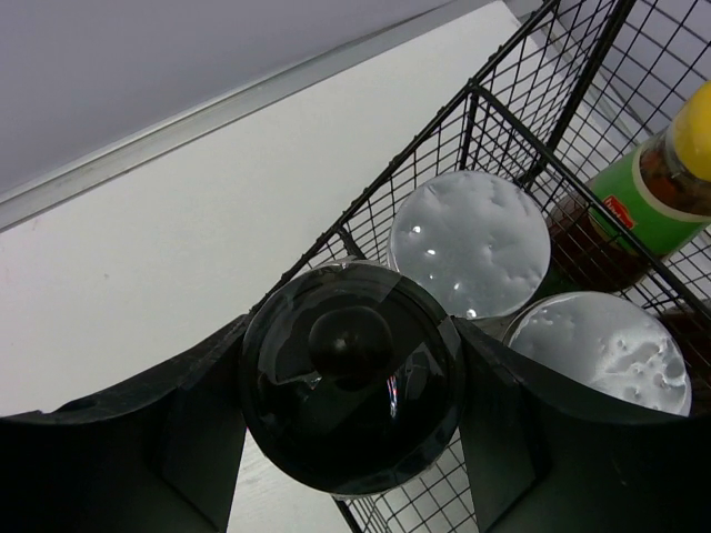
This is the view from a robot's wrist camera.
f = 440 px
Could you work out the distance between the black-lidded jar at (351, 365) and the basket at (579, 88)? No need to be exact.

21cm

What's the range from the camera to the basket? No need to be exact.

23cm

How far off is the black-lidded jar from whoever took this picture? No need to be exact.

11cm

